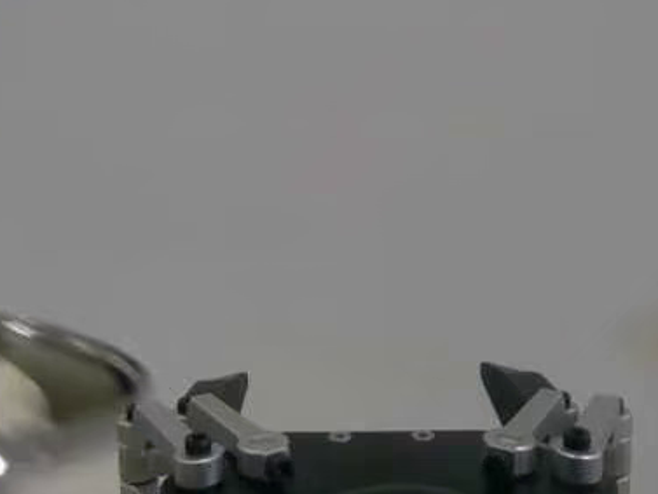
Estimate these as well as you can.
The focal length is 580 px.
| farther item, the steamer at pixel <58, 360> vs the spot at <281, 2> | spot at <281, 2> |
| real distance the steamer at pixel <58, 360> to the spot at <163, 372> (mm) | 222 |
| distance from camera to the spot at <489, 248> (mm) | 583 |
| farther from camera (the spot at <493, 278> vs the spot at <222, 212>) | spot at <222, 212> |
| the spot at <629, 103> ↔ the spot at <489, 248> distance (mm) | 204 |
